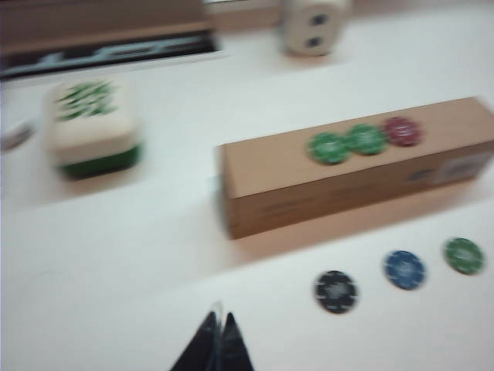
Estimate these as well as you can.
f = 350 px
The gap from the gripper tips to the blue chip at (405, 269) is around 11.2 inches.
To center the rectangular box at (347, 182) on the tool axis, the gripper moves 3.7 inches to the right and 2.9 inches down.
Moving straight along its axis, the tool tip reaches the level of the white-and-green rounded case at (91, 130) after 10.3 inches.
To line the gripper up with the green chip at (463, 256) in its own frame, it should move 8.3 inches to the right and 5.7 inches down.
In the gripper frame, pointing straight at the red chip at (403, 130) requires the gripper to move down.
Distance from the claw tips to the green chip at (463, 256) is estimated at 12.9 inches.
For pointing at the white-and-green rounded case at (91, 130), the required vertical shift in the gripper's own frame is down.
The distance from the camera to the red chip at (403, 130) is 13.6 inches.
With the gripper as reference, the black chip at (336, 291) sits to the right.
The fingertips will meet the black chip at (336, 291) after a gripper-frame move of 3.2 inches to the right, 6.2 inches down and 6.6 inches forward.
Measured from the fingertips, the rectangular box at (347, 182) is 10.0 inches away.
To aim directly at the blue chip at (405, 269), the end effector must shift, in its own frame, down.
